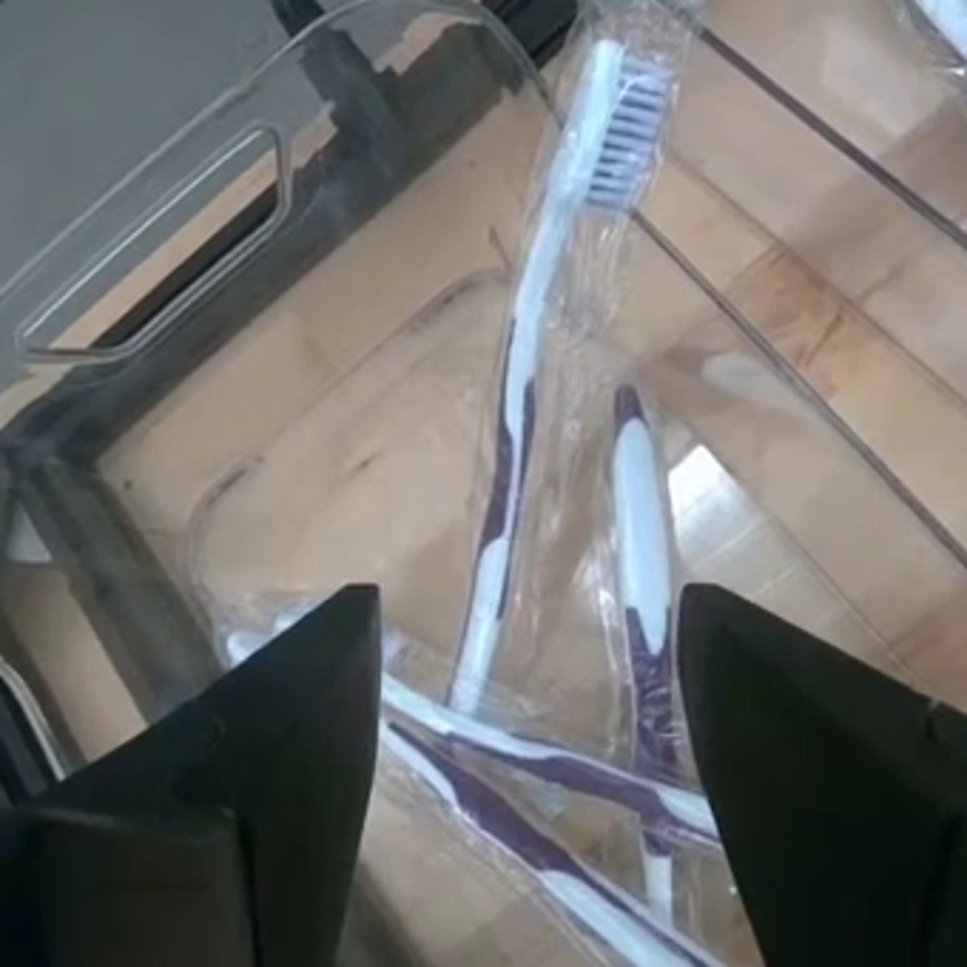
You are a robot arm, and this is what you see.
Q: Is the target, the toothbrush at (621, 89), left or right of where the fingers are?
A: right
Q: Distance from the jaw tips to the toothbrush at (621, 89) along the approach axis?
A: 8.3 centimetres
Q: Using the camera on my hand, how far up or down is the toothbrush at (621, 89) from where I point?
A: 6.2 centimetres up
